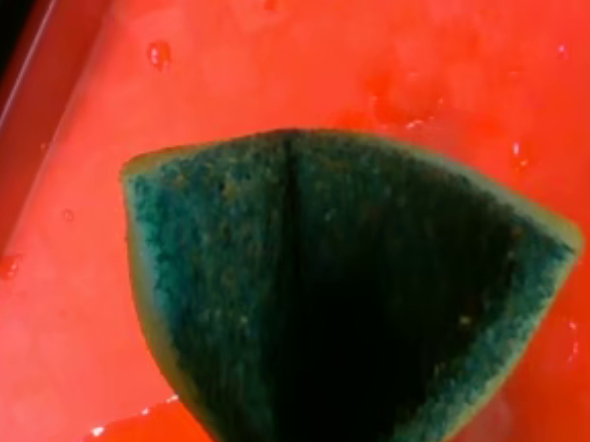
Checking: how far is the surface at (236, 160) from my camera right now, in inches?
3.1 inches

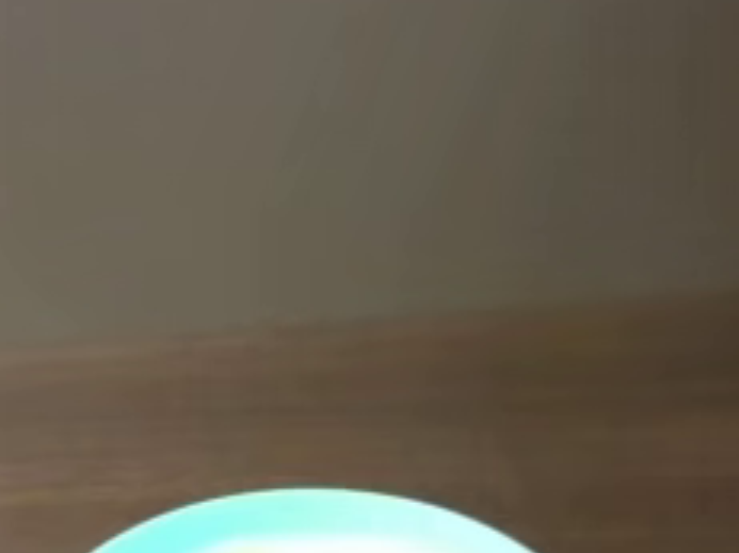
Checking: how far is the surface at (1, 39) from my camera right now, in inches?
21.8 inches

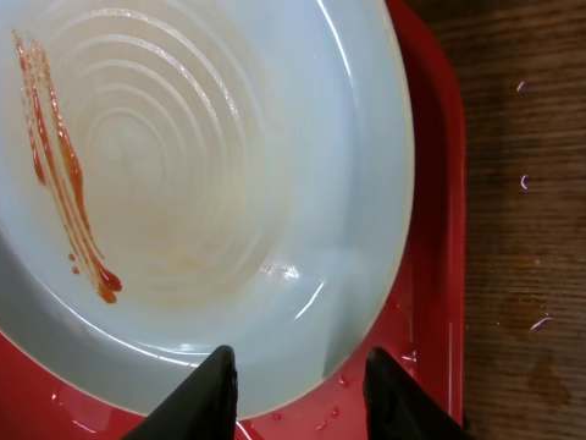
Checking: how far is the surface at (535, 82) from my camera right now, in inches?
4.1 inches

